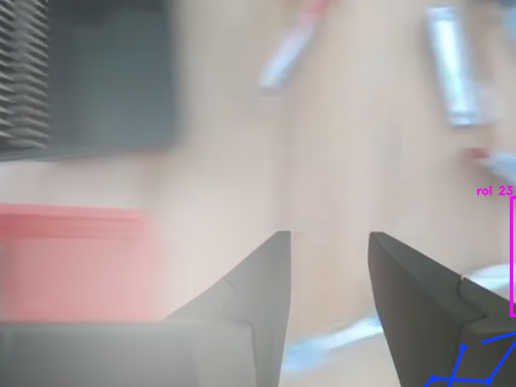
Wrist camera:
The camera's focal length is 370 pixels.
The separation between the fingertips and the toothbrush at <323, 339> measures 12.5 centimetres.
